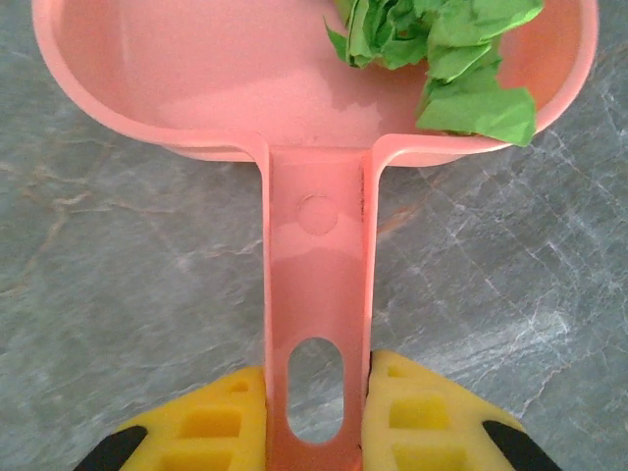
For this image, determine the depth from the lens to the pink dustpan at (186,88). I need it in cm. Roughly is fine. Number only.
12
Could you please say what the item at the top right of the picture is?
It looks like some crumpled or torn green leaves.
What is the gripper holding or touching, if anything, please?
A pink plastic handle
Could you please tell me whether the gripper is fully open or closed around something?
Closed around something
